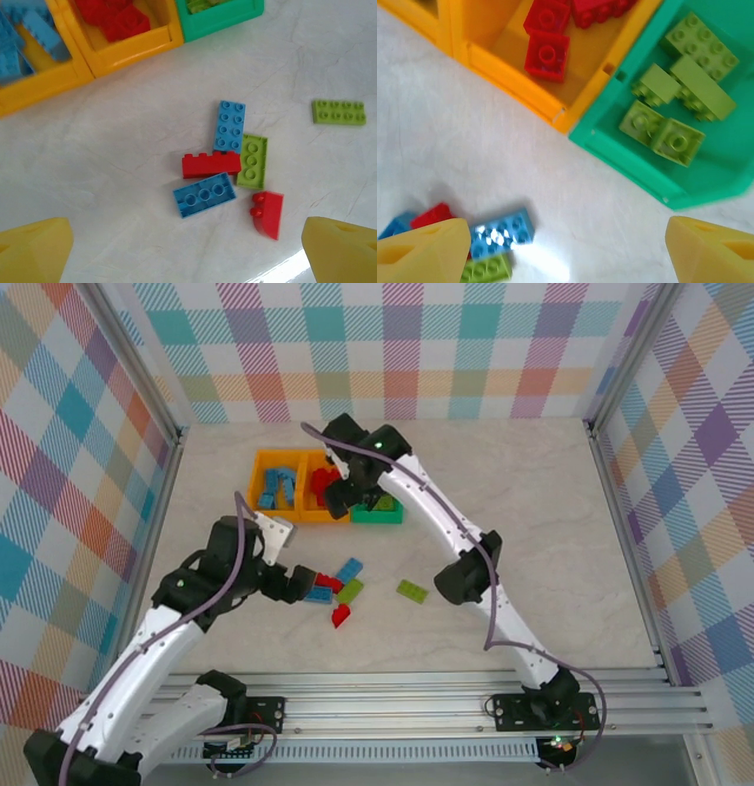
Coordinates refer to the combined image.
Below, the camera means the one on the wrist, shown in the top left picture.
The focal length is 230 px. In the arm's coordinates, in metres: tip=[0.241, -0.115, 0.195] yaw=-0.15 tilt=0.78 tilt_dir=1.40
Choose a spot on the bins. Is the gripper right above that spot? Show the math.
Bins: at (132, 51)
Spot straight below the gripper: (183, 224)
Gap right in the picture ≈ -0.060 m
Gap up in the picture ≈ 0.199 m
Picture right, in the arm's axes = (cos(yaw), sin(yaw)) = (cos(-0.15), sin(-0.15)) = (0.989, -0.149)
Picture up, in the arm's axes = (-sin(yaw), cos(yaw)) = (0.149, 0.989)
Move = gap right × picture right + gap up × picture up = -0.060 × (0.989, -0.149) + 0.199 × (0.149, 0.989) = (-0.030, 0.206) m
New position = tip + move = (0.241, -0.115) + (-0.030, 0.206) = (0.211, 0.091) m
Distance to move = √((-0.030)² + 0.206²) = 0.208 m
Lined up (within 0.02 m)? 0.208 ≥ 0.02, so no
